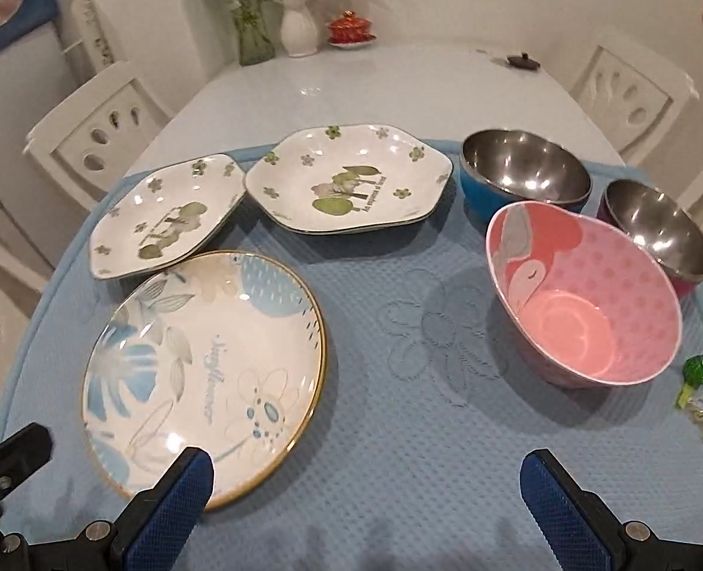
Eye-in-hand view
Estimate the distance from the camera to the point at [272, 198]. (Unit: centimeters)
30.8
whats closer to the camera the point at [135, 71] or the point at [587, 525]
point at [587, 525]
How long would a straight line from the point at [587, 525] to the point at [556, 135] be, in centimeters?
45.9
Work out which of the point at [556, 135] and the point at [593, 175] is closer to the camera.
point at [593, 175]
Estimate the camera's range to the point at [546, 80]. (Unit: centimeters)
50.5
